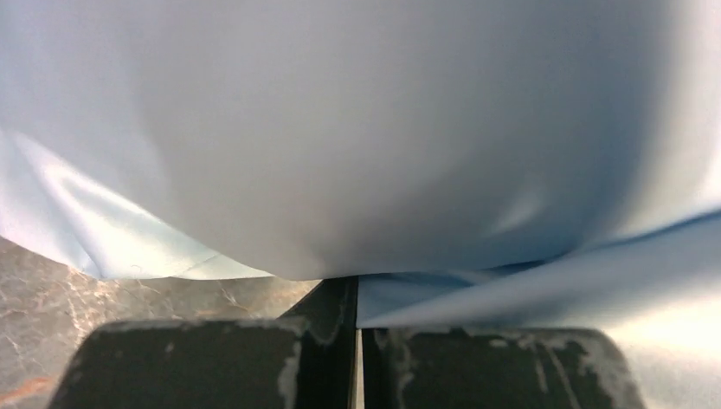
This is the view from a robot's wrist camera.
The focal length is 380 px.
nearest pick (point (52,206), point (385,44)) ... Point (385,44).
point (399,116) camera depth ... 0.099 meters.
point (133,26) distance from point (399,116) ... 0.075 meters.
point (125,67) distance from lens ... 0.103 meters.
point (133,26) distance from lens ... 0.099 meters.
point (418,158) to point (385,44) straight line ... 0.030 meters.
